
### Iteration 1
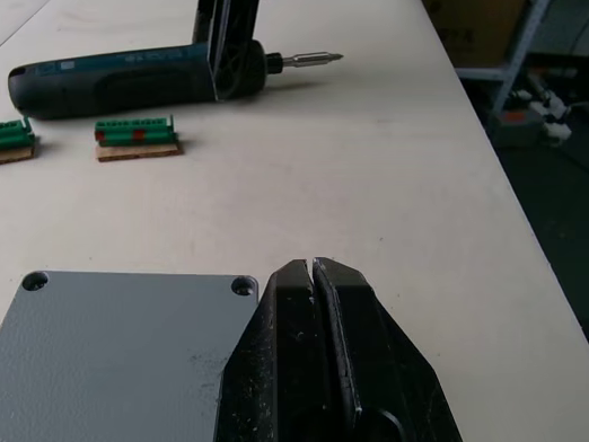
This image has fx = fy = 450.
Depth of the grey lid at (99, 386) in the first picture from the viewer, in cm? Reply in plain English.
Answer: I'd say 11.3 centimetres.

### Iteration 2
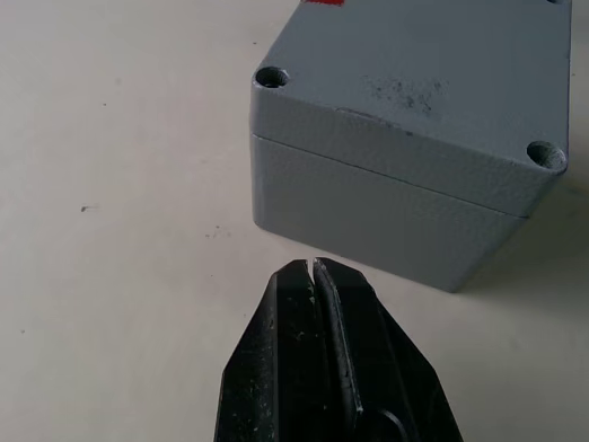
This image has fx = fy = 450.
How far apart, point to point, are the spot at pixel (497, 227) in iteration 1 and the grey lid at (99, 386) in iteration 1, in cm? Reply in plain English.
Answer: It comes to 21.5 centimetres.
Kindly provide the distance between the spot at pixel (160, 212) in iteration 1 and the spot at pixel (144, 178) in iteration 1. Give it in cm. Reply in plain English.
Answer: They're about 3.2 centimetres apart.
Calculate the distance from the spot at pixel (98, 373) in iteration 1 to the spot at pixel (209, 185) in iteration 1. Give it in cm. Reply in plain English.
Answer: 15.4 centimetres
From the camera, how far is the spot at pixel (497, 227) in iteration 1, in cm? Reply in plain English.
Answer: Looks like 24.7 centimetres.
